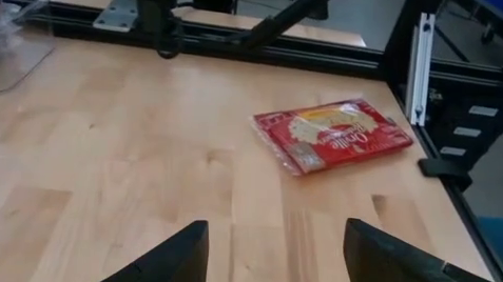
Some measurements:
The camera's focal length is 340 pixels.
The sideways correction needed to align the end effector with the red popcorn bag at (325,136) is 8 cm to the right.
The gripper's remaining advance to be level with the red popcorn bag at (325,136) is 27 cm.
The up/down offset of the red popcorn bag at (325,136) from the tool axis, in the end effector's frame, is 3 cm down.
